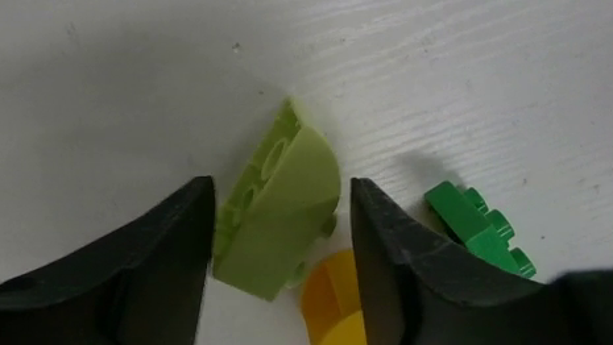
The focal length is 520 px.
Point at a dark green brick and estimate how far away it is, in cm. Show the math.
Location: (479, 227)
Endpoints: (434, 187), (532, 275)
Apparent span = sqrt((532 - 434)**2 + (275 - 187)**2) = 132 px
Actual span ~ 3.8 cm
Depth = focal length * actual span / apparent span = 520 * 3.8 / 132 = 15.0 cm
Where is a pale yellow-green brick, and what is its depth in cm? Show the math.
Location: (276, 223)
Endpoints: (235, 287), (325, 138)
Apparent span = sqrt((325 - 235)**2 + (287 - 138)**2) = 174 px
Actual span ~ 4.6 cm
Depth = focal length * actual span / apparent span = 520 * 4.6 / 174 = 13.7 cm
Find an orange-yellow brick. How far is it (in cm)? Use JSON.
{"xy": [338, 339], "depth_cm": 14.5}
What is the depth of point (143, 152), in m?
0.154
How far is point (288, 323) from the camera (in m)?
0.178
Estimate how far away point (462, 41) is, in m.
0.156
